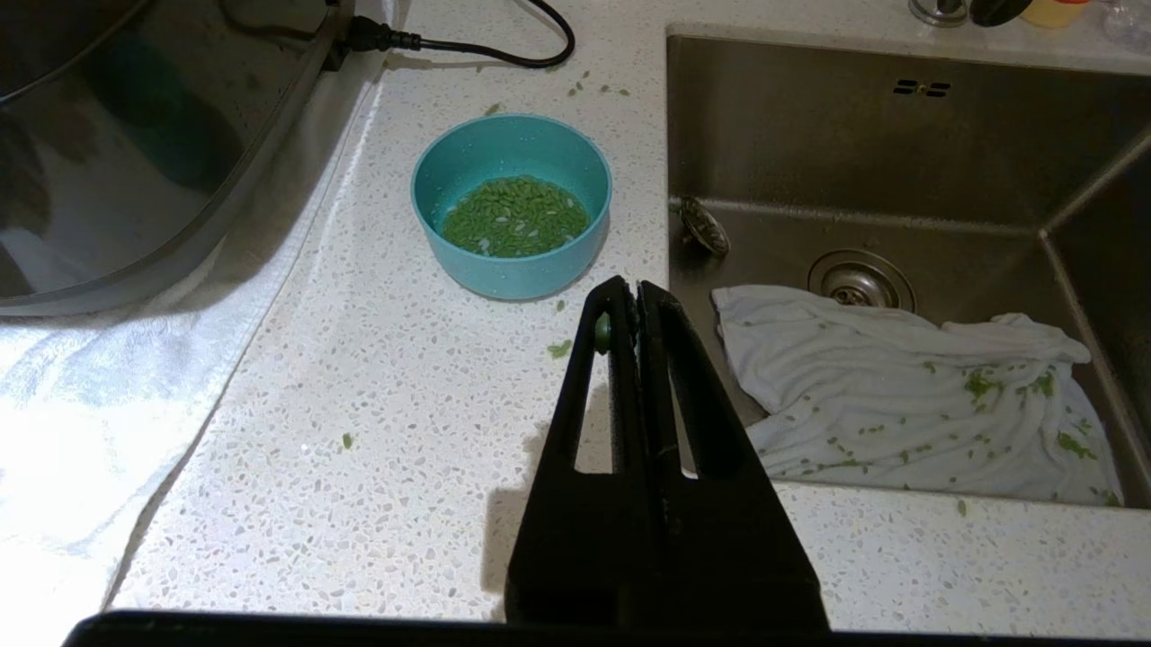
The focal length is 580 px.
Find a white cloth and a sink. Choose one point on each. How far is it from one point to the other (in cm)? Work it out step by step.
White cloth: at (909, 395), depth ≈ 49.5 cm
Sink: at (899, 134), depth ≈ 53.0 cm
Offset across the image ≈ 23.8 cm
Depth offset = 53.0 − 49.5 = 3.5 cm
Total distance = √(offset across the image² + depth offset²) = √(23.8² + 3.5²) = 24.1 cm
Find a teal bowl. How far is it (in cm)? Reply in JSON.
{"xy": [513, 203], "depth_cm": 34.5}
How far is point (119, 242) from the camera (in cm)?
23.4
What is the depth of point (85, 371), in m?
0.285
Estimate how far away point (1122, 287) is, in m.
0.526
